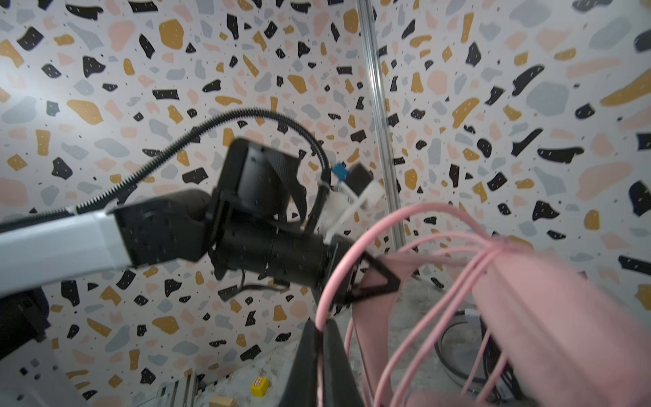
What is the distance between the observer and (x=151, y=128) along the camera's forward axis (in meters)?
0.552

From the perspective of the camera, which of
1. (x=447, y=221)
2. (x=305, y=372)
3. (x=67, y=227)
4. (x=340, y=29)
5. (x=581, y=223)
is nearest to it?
(x=305, y=372)

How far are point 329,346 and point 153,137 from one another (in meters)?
0.659

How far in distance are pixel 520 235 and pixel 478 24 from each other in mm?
426

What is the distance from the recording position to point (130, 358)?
562 millimetres

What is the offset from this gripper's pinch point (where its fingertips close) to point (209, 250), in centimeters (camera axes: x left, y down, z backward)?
(11.0, -0.5, -13.3)

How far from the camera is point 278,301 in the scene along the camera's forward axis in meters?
0.700

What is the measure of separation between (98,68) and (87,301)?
1.626ft

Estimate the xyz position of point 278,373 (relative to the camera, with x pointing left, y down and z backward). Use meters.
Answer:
(0.101, 0.394, -0.556)

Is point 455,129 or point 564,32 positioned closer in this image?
point 564,32

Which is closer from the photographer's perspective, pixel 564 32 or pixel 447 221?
pixel 564 32

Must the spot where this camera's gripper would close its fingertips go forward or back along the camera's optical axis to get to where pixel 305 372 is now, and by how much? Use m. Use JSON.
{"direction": "back", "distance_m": 0.028}

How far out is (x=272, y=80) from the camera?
25.69 inches

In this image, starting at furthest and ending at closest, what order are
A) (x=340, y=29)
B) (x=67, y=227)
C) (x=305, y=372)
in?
(x=340, y=29), (x=67, y=227), (x=305, y=372)

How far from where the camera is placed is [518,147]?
0.461 m

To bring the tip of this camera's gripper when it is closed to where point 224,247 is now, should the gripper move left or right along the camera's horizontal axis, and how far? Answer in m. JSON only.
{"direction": "left", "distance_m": 0.093}

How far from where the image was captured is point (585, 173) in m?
0.387

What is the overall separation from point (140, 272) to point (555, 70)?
3.078ft

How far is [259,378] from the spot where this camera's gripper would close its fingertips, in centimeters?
57.6

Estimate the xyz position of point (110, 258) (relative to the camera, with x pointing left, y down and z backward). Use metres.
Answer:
(0.186, 0.048, -0.202)

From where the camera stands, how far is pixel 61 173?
49.3 centimetres

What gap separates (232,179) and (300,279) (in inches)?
4.58

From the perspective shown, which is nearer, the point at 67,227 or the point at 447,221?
the point at 67,227

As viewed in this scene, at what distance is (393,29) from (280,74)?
1.126 ft

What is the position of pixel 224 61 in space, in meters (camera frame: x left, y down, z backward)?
(0.254, -0.348, -0.606)

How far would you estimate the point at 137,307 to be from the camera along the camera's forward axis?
56.2 centimetres

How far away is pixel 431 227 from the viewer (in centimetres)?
71.1
